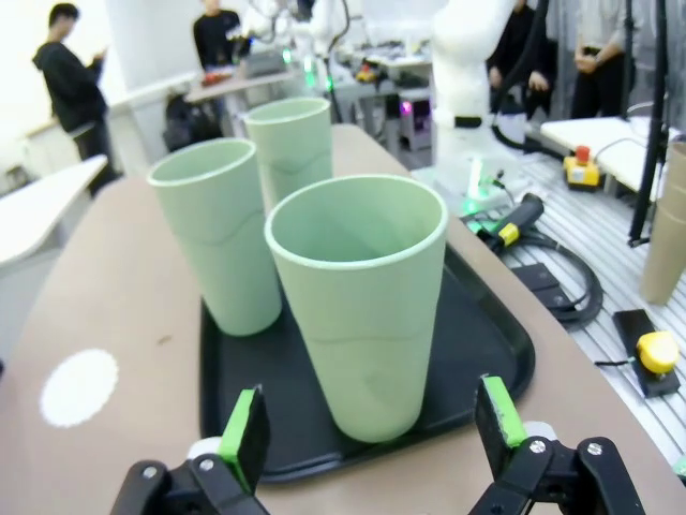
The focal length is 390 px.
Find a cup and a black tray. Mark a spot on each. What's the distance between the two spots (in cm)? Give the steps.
Cup: pixel (356, 241), depth: about 23.3 cm
Black tray: pixel (479, 340), depth: about 31.0 cm
Gap across the image: about 13.1 cm
Depth gap = 31.0 - 23.3 = 7.7 cm
Straight-line distance = sqrt(gap across the image^2 + depth gap^2) = sqrt(13.1^2 + 7.7^2) = 15.2 cm
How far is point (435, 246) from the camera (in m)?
0.165
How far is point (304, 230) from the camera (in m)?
0.215
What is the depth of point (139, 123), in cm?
318.1
